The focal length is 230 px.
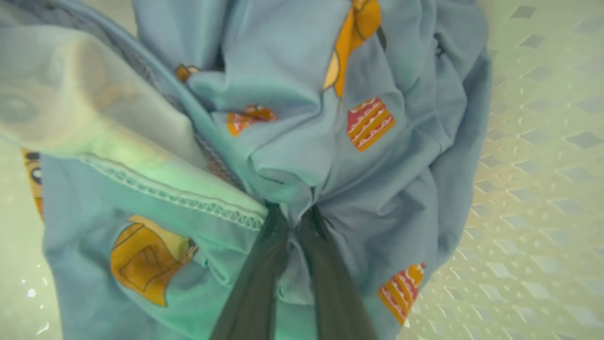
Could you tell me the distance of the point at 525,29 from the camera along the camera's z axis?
0.121 m

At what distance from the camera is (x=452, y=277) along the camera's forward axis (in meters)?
0.181

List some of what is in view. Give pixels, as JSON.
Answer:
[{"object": "blue clothes", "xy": [302, 141]}]
